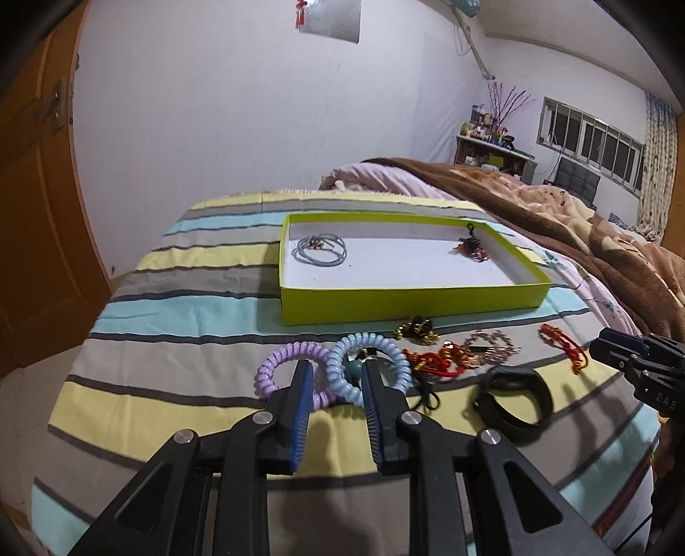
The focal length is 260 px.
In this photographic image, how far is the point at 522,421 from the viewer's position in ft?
0.404

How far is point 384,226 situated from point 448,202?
0.257m

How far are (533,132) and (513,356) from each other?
2.789 metres

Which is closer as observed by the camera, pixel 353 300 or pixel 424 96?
pixel 353 300

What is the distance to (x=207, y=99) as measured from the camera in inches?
31.59

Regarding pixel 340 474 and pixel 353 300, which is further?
pixel 353 300

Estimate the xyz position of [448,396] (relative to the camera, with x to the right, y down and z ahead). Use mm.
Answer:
(72, 65, 157)

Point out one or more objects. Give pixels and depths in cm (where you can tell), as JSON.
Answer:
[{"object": "purple coil band", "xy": [285, 378]}, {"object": "striped cloth", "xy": [171, 299], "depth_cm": 21.0}, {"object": "grey cord ring", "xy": [319, 250]}]

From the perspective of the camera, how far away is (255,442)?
65 millimetres

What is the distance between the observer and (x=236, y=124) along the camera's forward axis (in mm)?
961

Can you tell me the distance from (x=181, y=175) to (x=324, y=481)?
4.199 feet

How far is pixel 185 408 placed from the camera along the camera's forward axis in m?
0.134

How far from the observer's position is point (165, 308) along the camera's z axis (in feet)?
0.659

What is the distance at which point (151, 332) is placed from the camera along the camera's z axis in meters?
0.178

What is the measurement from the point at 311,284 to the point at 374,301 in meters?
0.070

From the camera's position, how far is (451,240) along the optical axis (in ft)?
1.120

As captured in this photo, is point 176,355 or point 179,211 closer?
point 176,355

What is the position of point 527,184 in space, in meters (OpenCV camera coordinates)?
(1.747, -1.070, 1.815)
